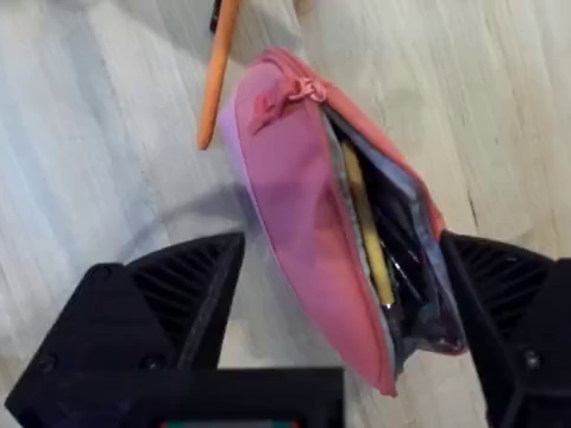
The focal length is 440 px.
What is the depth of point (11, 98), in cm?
29.3
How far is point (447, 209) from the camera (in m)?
0.344
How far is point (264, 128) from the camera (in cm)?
26.1
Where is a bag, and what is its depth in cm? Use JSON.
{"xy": [351, 220], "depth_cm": 25.0}
